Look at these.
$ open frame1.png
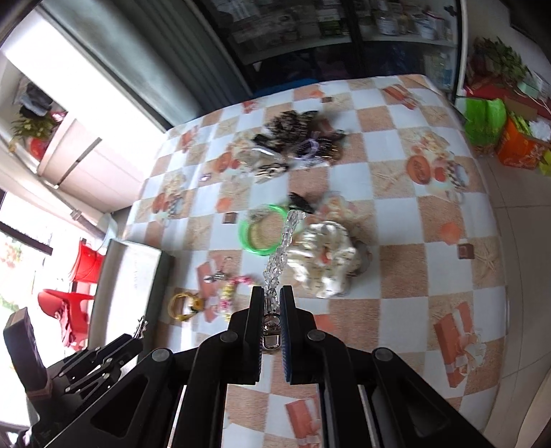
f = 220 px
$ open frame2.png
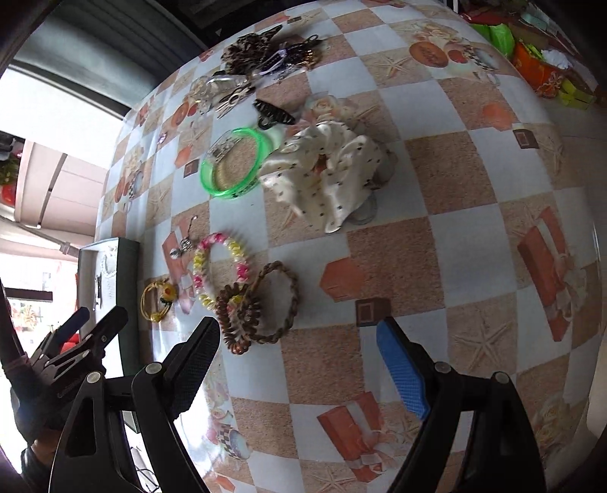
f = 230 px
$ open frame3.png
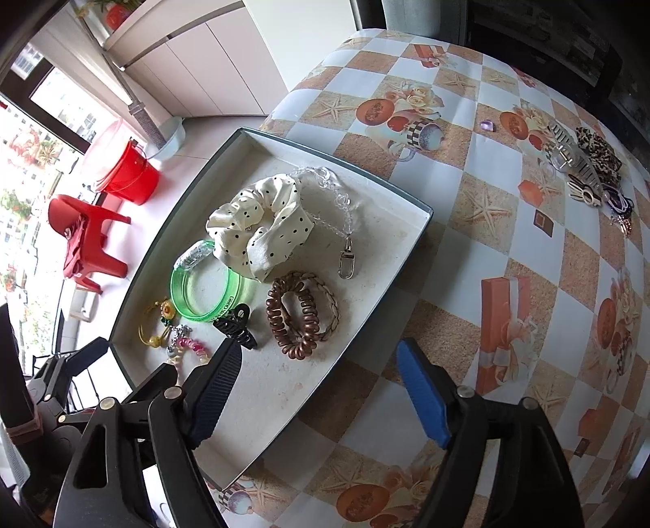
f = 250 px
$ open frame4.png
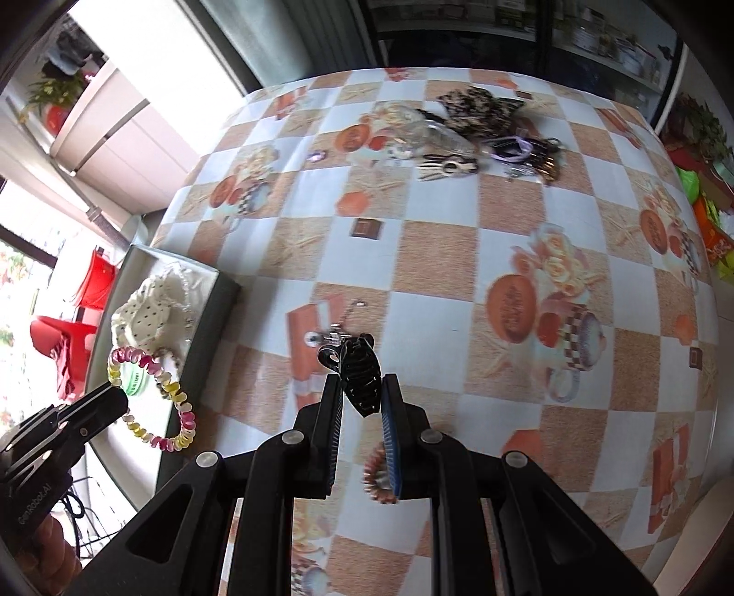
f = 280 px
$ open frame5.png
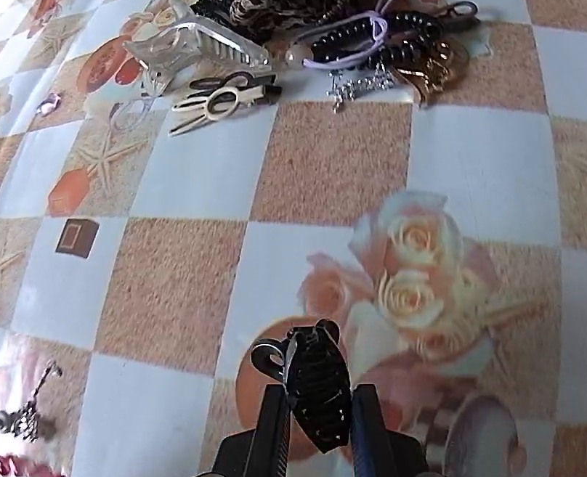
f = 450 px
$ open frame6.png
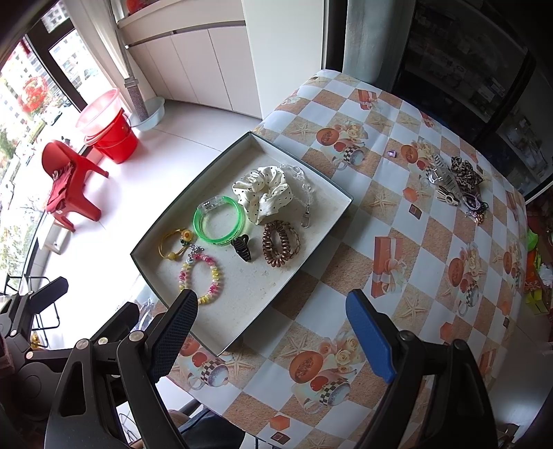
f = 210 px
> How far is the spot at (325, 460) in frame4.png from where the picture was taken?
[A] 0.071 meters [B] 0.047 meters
A
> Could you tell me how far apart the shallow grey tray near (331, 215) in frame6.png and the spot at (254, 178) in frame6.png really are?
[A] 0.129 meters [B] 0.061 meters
A
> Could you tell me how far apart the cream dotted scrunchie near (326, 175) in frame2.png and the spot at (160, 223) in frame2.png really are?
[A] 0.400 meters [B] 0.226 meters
B
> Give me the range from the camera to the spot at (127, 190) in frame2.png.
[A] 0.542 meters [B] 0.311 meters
B
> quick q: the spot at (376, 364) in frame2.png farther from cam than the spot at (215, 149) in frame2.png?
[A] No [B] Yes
A
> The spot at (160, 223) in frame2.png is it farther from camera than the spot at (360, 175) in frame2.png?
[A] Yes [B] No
A
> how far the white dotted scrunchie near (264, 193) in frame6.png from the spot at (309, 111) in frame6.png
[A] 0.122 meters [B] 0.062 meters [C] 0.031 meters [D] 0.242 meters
D
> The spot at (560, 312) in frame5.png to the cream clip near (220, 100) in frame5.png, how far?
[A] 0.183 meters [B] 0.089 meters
A
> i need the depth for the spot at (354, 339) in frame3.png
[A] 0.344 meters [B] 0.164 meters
B
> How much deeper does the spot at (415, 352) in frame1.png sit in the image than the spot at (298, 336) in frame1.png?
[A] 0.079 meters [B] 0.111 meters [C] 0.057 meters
B
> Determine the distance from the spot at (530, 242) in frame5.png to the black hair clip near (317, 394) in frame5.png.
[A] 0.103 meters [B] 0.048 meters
A
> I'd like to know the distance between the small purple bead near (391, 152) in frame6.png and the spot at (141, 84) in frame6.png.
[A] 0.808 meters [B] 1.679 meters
B
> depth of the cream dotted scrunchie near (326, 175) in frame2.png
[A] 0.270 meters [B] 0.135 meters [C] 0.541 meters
B
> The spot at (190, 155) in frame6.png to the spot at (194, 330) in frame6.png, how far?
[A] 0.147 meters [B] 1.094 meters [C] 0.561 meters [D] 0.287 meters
B
